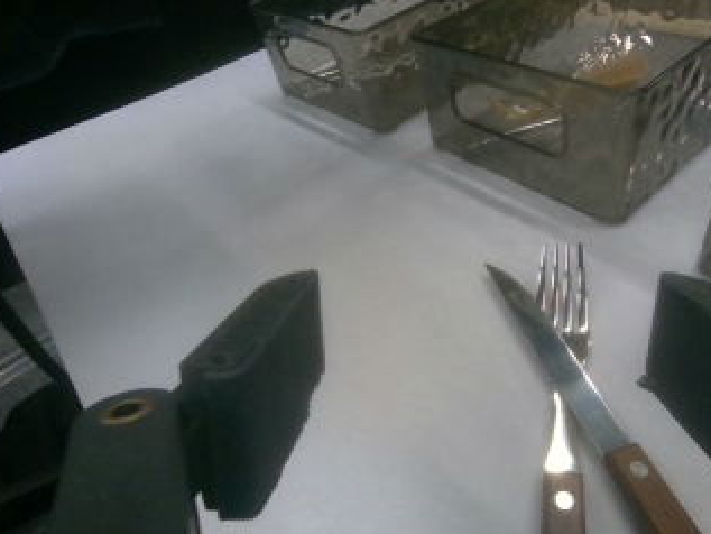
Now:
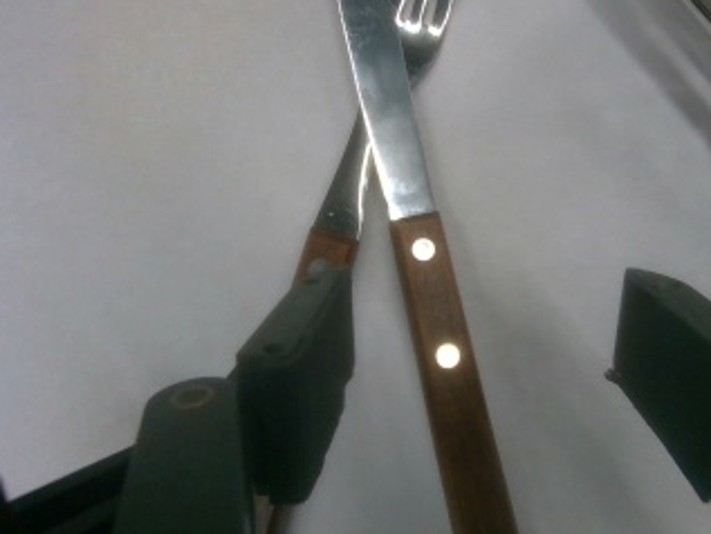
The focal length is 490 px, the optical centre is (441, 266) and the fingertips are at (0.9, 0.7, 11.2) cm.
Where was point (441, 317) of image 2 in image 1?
[671, 516]
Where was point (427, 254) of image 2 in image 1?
[643, 473]
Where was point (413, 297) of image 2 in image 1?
[645, 507]
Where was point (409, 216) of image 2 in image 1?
[616, 448]
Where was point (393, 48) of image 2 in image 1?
[562, 344]
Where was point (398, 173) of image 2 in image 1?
[595, 424]
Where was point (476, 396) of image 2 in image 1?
out of view
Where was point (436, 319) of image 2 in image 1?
[670, 519]
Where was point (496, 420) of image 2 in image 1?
out of view
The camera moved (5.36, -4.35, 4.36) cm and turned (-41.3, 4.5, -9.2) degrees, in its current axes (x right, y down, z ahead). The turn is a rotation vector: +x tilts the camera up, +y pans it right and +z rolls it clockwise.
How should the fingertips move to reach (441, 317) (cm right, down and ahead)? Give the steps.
Match in image 1: (671, 516)
Lens distortion: small
With the camera's turn undone = (671, 516) rotated by (41.3, -4.5, 9.2) degrees = (595, 168)
Parallax in x = 595 - 441 = 154 px
Pixels from centre = 595 - 441 = 154 px
Depth = (focal length × move right - pixels from centre × move ahead) / parallax = (490 × 5.36 - 154 × 4.36) / 154 = (2626.4 - 671.44) / 154 = 1954.96 / 154 = 12.7 cm
Right of the camera = (x - centre x) × depth / focal length = (441 - 441) × 12.7 / 490 = 0.0 cm
Down from the camera = (y - centre y) × depth / focal length = (317 - 266) × 12.7 / 490 = 1.3 cm
Offset = (right, down, depth) - fingertips = (0.0, 1.3, 12.7) - (0.9, 0.7, 11.2) = (-0.9, 0.6, 1.5) cm
Between the fingers? maybe
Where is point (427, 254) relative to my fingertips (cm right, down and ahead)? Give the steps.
Match in image 1: (643, 473)
Lens distortion: small
With the camera's turn undone = (643, 473) rotated by (41.3, -4.5, 9.2) degrees = (585, 129)
Parallax in x = 585 - 427 = 158 px
Pixels from centre = 585 - 441 = 144 px
Depth = (focal length × move right - pixels from centre × move ahead) / parallax = (490 × 5.36 - 144 × 4.36) / 158 = (2626.4 - 627.84) / 158 = 1998.56 / 158 = 12.6 cm
Right of the camera = (x - centre x) × depth / focal length = (427 - 441) × 12.6 / 490 = -0.4 cm
Down from the camera = (y - centre y) × depth / focal length = (254 - 266) × 12.6 / 490 = -0.3 cm
Offset = (right, down, depth) - fingertips = (-0.4, -0.3, 12.6) - (0.9, 0.7, 11.2) = (-1.3, -1.0, 1.4) cm
Between the fingers? no
